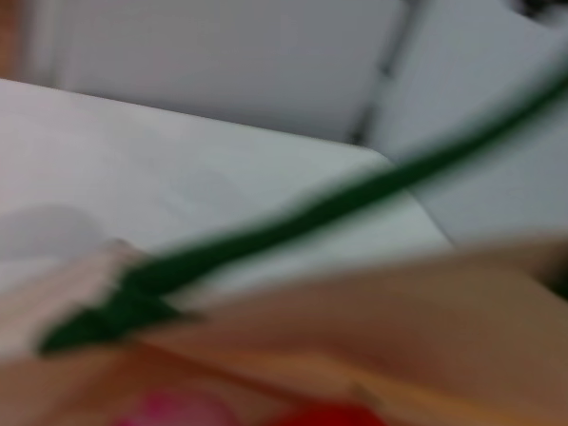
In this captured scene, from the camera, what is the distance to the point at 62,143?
21.28 inches

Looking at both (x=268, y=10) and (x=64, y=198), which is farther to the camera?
(x=268, y=10)

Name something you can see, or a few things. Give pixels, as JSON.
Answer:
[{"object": "peach", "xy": [171, 418]}]

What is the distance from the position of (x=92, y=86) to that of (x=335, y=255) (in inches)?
14.43

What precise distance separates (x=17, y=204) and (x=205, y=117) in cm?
32.3

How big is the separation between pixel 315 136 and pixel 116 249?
1.367ft

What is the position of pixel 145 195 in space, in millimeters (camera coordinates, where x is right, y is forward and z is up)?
(-120, 499, 15)

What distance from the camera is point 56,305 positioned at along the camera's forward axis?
1.178ft

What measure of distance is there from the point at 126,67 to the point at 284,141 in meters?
0.201

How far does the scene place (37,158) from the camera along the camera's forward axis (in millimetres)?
506

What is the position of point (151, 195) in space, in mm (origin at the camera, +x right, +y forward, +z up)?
(-115, 502, 15)

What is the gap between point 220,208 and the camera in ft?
1.674

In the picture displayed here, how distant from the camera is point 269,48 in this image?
2.297ft

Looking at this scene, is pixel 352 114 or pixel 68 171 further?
pixel 352 114

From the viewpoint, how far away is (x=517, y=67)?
0.522 meters

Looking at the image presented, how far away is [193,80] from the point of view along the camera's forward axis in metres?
0.698

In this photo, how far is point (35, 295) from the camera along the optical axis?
0.362 m
